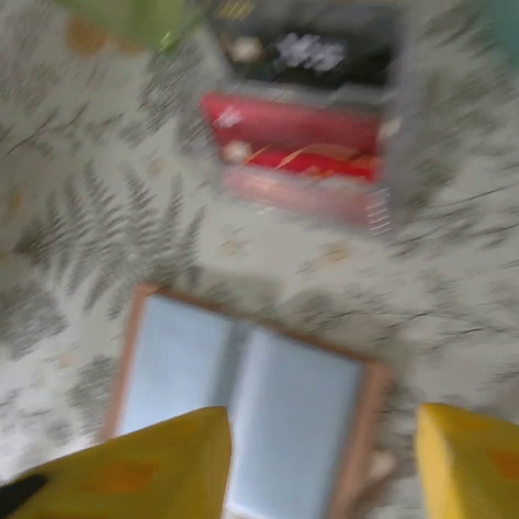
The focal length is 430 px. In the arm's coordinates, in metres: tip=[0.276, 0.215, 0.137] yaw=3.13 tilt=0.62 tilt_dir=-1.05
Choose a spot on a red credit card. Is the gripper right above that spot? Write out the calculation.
Red credit card: pixel (319, 143)
Going straight down, the gripper lands at: (407, 355)
Gap right in the picture: about -0.028 m
Gap up in the picture: about 0.096 m
Picture right, in the arm's axes = (cos(yaw), sin(yaw)) = (cos(3.13), sin(3.13)) = (-1.000, 0.012)
Picture up, in the arm's axes = (-sin(yaw), cos(yaw)) = (-0.012, -1.000)
Move = gap right * picture right + gap up * picture up = -0.028 * (-1.000, 0.012) + 0.096 * (-0.012, -1.000) = (0.027, -0.096) m
Goal = tip + move = (0.276, 0.215) + (0.027, -0.096) = (0.303, 0.119) m
Distance to move = sqrt(0.027^2 + (-0.096)^2) = 0.100 m
Lined up (within 0.02 m)? 0.100 >= 0.02, so no
